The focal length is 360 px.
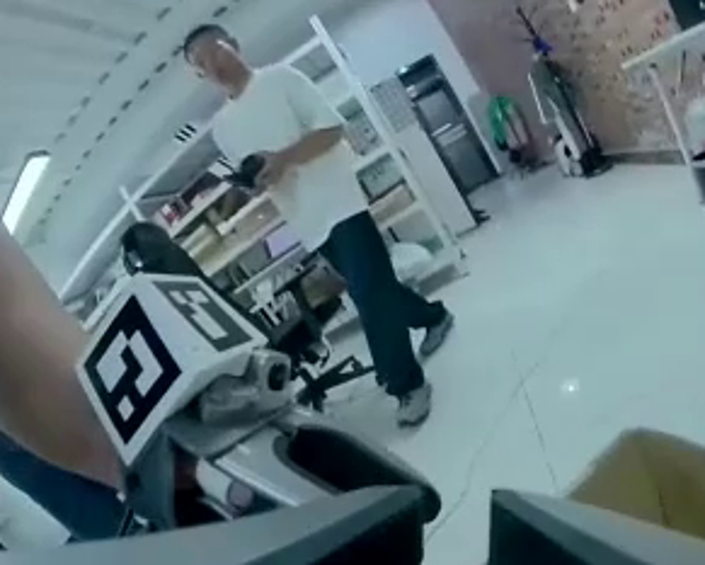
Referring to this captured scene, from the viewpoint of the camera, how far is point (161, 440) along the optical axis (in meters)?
0.17

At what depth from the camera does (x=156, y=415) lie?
0.17 m

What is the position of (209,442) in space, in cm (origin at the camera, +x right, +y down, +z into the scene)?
(-7.0, 7.3, 16.7)

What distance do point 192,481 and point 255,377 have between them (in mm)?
61

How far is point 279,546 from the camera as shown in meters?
0.07

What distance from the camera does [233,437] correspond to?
0.571 ft

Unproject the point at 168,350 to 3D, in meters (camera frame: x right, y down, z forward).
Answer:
(-0.087, 0.030, 0.171)

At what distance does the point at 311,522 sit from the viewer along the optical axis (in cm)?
7.7

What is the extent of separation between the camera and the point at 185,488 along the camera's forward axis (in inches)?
6.71

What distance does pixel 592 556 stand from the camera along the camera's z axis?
0.05m

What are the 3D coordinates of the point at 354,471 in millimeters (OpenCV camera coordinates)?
(-2, 97, 179)

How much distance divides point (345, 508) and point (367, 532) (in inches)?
0.43

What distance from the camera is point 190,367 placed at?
6.58 inches

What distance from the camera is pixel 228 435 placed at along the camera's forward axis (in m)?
0.17

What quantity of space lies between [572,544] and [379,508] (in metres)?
0.05
